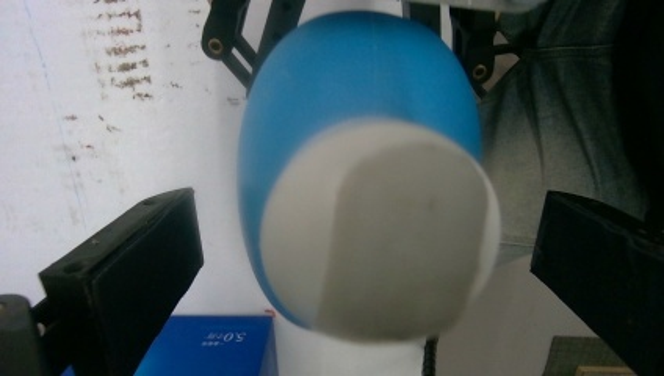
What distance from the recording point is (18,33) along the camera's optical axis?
23.8 centimetres

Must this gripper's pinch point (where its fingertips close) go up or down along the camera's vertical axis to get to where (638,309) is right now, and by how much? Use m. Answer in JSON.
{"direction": "down", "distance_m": 0.021}

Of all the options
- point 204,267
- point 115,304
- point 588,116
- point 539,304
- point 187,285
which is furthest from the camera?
point 539,304

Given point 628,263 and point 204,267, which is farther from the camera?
point 204,267

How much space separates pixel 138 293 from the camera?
0.082 meters

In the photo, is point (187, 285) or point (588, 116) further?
point (588, 116)

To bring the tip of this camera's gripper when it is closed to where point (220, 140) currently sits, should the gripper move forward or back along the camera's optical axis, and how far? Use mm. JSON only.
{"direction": "forward", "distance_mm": 148}

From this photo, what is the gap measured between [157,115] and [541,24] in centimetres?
40.9

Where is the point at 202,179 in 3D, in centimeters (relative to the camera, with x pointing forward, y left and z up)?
(27.0, 10.2, 0.6)

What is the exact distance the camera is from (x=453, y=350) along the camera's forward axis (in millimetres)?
1091

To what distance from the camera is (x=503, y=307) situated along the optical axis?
1044 millimetres

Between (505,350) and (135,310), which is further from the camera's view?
(505,350)

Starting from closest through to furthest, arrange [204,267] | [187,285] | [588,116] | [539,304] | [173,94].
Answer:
[187,285] → [173,94] → [204,267] → [588,116] → [539,304]

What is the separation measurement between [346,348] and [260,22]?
0.944ft

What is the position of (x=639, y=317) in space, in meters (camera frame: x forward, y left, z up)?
(0.077, -0.071, -0.030)

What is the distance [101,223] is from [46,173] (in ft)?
0.182

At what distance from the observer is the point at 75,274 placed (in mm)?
67

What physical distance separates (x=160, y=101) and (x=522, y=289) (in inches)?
43.83

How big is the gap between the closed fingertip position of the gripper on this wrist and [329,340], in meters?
0.246

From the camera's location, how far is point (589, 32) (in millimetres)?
339

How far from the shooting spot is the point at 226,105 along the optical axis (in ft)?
0.831

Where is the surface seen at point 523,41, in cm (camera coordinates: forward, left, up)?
(40.7, -23.4, 17.7)

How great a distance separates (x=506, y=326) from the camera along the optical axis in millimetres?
1068

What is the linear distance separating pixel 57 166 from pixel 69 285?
0.261 m

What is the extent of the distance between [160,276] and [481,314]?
114.7 centimetres

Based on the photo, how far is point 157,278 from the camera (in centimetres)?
9.0

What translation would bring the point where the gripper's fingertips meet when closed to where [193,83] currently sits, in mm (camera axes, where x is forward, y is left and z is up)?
(136, 112, 83)
